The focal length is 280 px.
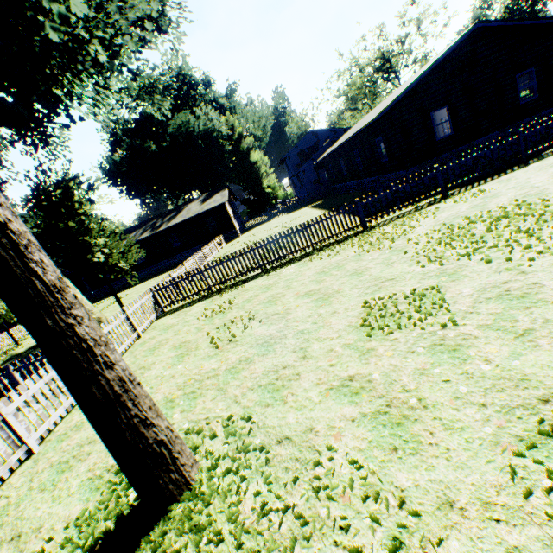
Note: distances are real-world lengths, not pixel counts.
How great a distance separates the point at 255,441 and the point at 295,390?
935 millimetres

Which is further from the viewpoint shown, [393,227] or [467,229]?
[393,227]

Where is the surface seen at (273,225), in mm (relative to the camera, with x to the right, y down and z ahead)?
(-339, -5758, 30969)

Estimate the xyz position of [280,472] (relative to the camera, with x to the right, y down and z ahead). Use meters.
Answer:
(0.04, 2.22, 3.13)

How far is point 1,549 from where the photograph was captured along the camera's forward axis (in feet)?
12.2

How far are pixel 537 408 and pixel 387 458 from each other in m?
1.51

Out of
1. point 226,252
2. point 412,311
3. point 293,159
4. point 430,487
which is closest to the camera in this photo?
point 430,487

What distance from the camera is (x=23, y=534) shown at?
3.82m

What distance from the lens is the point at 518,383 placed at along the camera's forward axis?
297cm

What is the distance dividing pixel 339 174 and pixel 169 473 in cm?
3213

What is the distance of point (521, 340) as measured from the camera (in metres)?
3.46

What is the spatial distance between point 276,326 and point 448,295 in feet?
12.0

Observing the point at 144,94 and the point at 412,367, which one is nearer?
the point at 412,367

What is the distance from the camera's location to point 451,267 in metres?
5.87

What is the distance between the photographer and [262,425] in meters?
3.89

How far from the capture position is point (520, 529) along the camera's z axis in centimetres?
198

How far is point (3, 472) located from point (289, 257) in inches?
405

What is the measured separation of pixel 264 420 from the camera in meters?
3.97

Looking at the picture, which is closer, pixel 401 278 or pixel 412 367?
pixel 412 367

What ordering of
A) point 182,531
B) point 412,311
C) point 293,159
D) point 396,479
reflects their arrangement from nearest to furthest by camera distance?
point 396,479
point 182,531
point 412,311
point 293,159

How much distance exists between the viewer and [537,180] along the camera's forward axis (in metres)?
8.80

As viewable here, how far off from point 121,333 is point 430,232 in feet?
35.1

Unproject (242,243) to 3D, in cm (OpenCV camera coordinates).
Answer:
(-329, -321, 2669)
